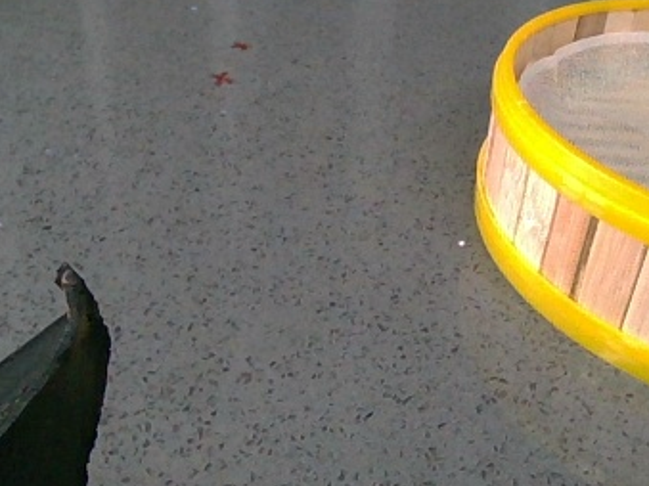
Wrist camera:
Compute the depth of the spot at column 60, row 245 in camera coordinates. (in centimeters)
30.7

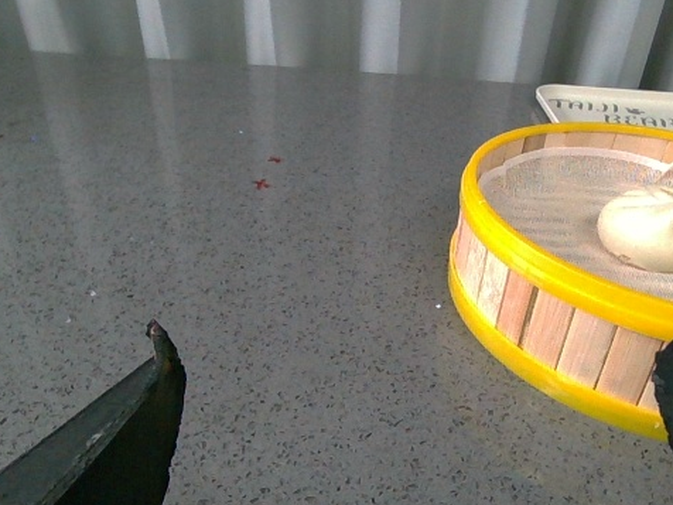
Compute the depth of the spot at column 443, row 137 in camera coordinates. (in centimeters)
54.1

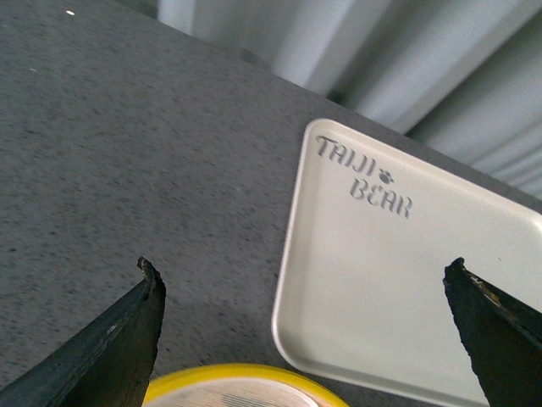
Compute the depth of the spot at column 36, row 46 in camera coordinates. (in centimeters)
33.9

